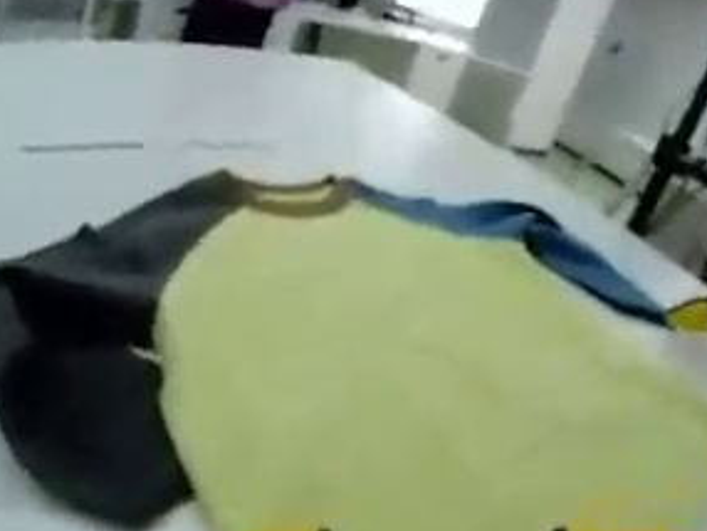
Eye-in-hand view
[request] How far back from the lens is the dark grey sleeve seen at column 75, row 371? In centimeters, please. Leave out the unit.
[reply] 23.1
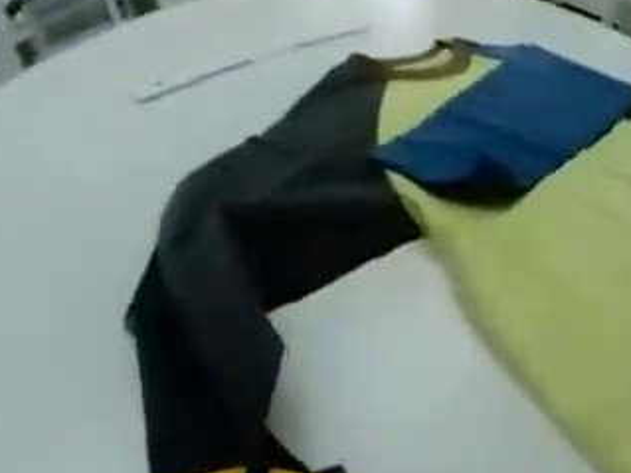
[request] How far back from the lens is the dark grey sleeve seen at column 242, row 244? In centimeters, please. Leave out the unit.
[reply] 19.0
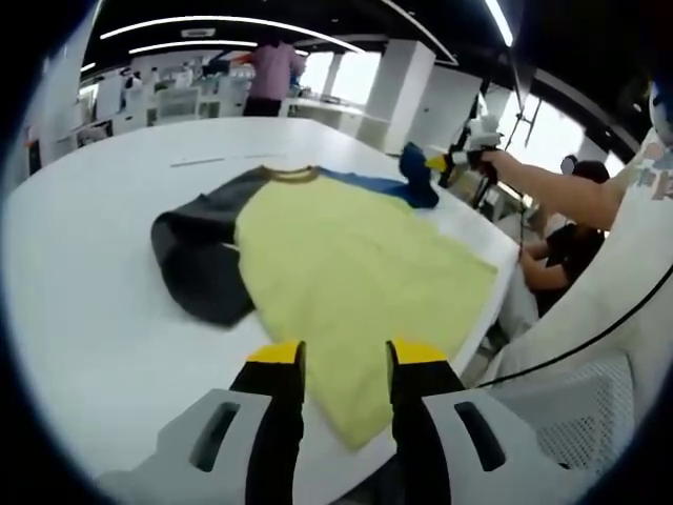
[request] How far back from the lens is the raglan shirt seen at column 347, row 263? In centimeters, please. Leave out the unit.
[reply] 26.7
